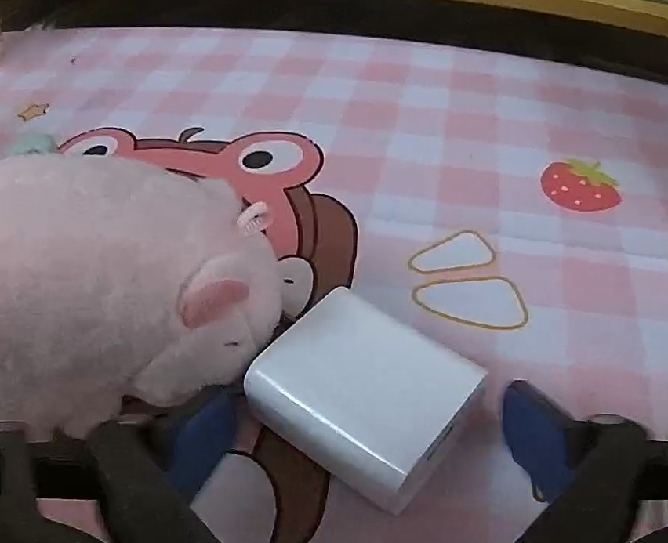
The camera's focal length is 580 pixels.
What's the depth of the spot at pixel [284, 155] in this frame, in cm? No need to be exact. Approximately 27 centimetres.
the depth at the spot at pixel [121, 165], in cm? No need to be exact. Approximately 15 centimetres.
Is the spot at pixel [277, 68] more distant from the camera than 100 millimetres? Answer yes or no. Yes.
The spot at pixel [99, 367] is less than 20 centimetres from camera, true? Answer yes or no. Yes.
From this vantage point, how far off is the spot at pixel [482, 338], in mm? Approximately 187 millimetres.
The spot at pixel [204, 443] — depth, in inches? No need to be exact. Approximately 4 inches.
